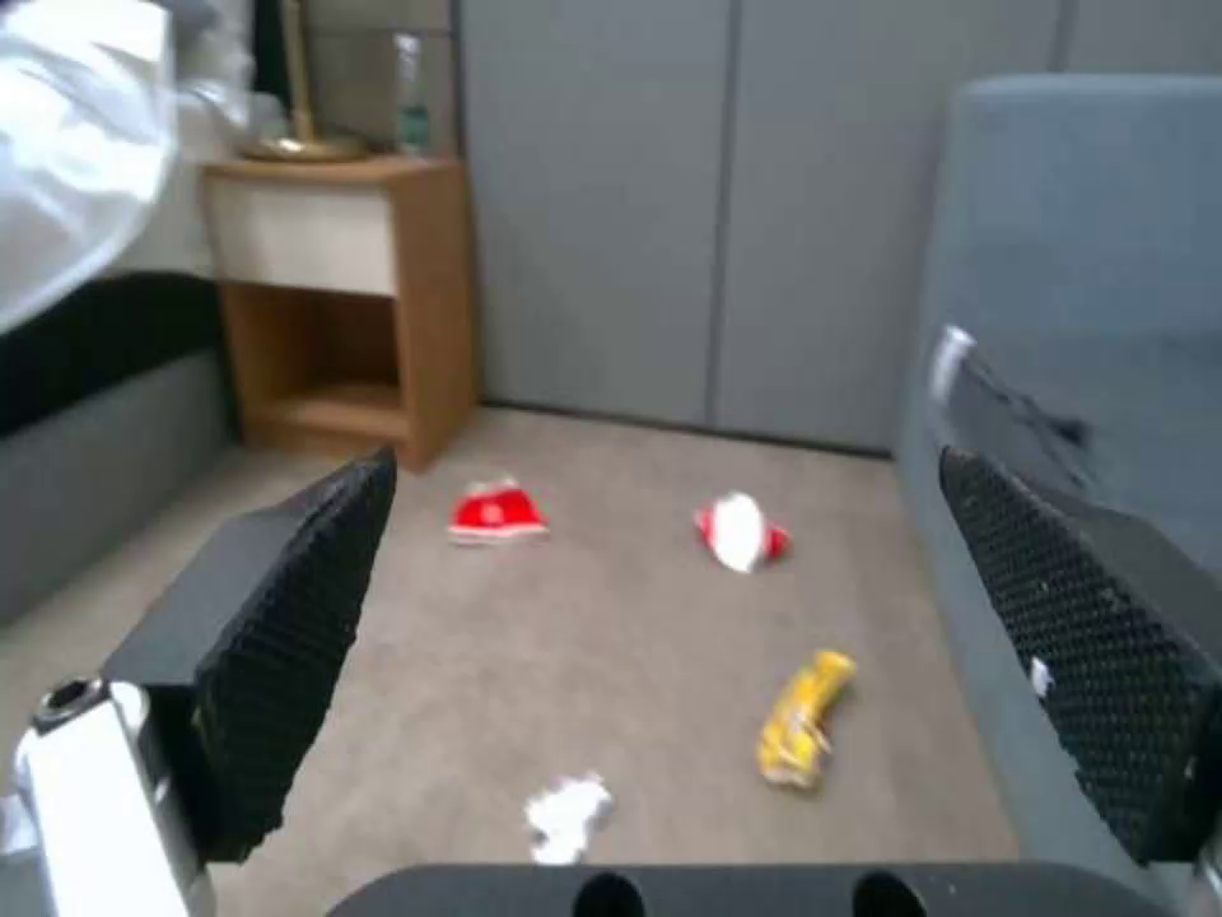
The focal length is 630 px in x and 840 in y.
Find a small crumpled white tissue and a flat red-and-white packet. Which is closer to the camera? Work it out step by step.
Small crumpled white tissue: at (568, 814), depth ≈ 64.2 cm
Flat red-and-white packet: at (498, 516), depth ≈ 106.9 cm
Comparison: 64.2 < 106.9
Closer: small crumpled white tissue
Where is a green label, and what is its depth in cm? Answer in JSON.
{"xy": [410, 111], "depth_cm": 120.4}
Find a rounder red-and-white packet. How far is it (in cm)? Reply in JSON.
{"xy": [740, 531], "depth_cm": 103.7}
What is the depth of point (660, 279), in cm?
133.3
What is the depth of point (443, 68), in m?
1.261
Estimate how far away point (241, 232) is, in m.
1.114
